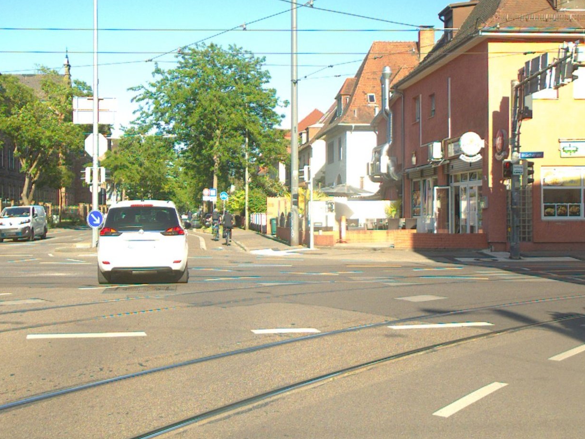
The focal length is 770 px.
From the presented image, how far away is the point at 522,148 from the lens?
93.1ft

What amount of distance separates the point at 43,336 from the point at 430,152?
2655cm

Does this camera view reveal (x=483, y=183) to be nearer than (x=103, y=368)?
No

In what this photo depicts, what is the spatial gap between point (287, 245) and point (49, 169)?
4357 cm

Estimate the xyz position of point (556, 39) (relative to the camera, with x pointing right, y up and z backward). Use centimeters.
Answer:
(944, 617, -2835)

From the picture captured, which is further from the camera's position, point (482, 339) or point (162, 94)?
point (162, 94)

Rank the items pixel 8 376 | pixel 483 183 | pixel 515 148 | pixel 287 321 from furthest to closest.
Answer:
pixel 483 183 > pixel 515 148 > pixel 287 321 > pixel 8 376

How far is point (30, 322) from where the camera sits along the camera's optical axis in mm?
10059

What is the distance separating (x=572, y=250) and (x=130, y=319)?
21.9 metres

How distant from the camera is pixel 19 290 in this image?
14.2 meters

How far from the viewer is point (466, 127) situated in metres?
30.6

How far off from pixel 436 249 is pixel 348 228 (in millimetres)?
5764

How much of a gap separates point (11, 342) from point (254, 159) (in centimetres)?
5795

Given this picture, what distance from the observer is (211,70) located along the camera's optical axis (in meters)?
64.3

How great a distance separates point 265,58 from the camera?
215 ft

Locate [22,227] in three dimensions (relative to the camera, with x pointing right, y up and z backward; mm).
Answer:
(-14435, -428, -40394)

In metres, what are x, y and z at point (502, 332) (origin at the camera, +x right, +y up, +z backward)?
(2.69, -1.38, -10.20)

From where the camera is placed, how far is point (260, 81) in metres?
65.9

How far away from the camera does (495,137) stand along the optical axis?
28.2m

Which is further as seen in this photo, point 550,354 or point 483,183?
point 483,183

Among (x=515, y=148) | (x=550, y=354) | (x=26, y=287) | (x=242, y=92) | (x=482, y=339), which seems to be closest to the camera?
(x=550, y=354)

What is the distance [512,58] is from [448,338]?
20.9 meters

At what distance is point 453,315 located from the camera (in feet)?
38.4
